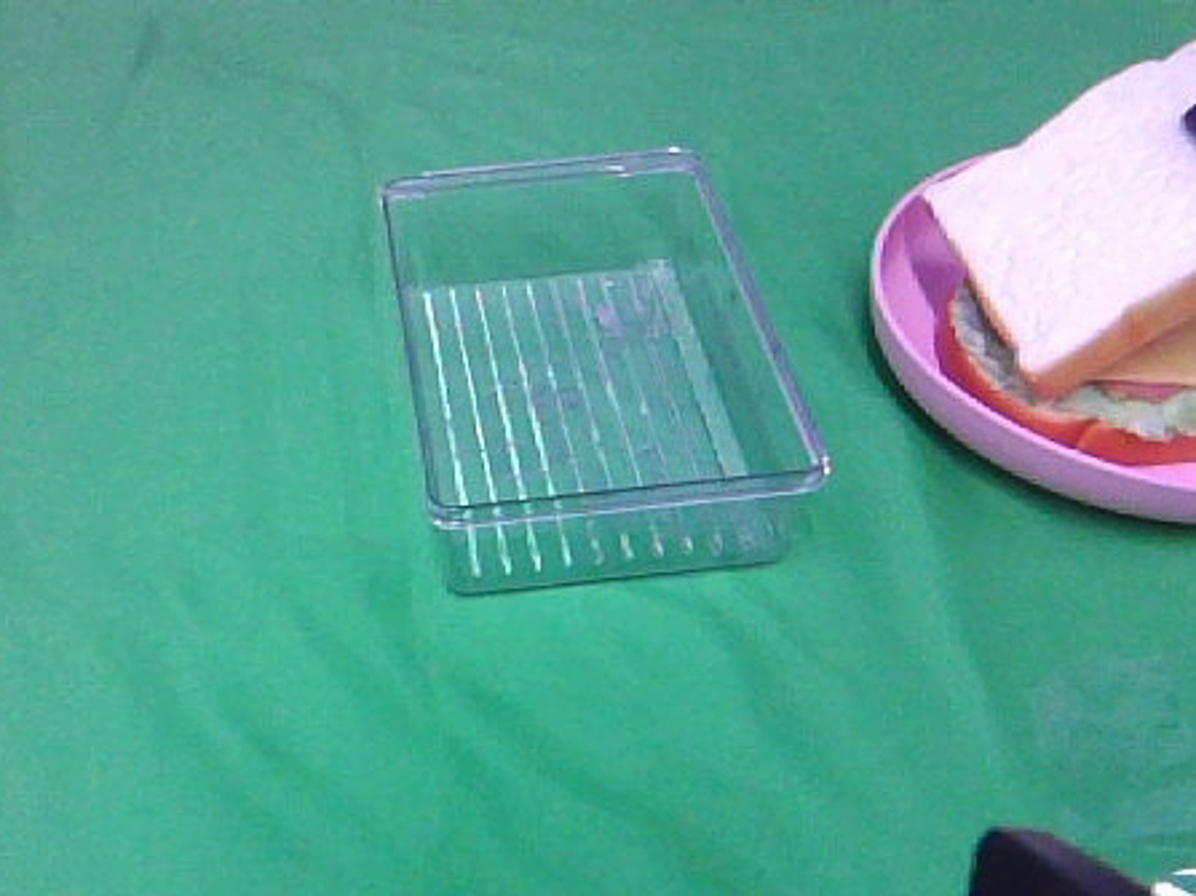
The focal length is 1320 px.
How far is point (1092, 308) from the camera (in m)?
0.469
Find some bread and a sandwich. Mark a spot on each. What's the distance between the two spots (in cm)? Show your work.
Bread: pixel (1103, 228), depth ≈ 47.2 cm
Sandwich: pixel (1114, 319), depth ≈ 46.2 cm
Offset in the image plane ≈ 3.4 cm
Depth offset = 47.2 - 46.2 = 1.0 cm
Distance = √(offset in the image plane² + depth offset²) = √(3.4² + 1.0²) = 3.5 cm
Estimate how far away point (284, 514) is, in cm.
48.9
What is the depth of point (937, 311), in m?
0.536
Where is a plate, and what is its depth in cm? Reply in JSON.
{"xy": [919, 268], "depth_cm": 54.8}
